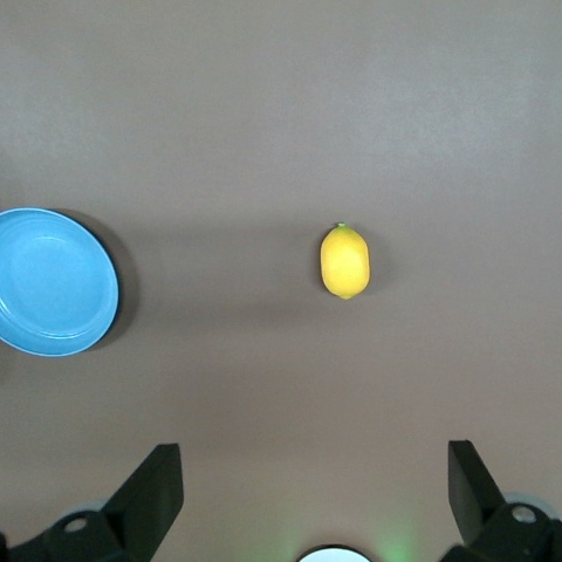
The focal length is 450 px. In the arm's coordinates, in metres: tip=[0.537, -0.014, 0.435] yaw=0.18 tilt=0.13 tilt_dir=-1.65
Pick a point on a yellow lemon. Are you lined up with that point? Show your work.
Yellow lemon: at (344, 252)
Going straight down, the gripper lands at: (343, 256)
Gap right in the picture ~ 0.001 m
Gap up in the picture ~ 0.005 m
Picture right, in the arm's axes = (cos(yaw), sin(yaw)) = (cos(0.18), sin(0.18)) = (0.984, 0.179)
Picture up, in the arm's axes = (-sin(yaw), cos(yaw)) = (-0.179, 0.984)
Move = gap right * picture right + gap up * picture up = 0.001 * (0.984, 0.179) + 0.005 * (-0.179, 0.984) = (0.000, 0.005) m
Target = tip + move = (0.537, -0.014) + (0.000, 0.005) = (0.537, -0.009) m
Length of the move = sqrt(0.000**2 + 0.005**2) = 0.005 m
Lined up (within 0.02 m)? 0.005 < 0.02, so yes
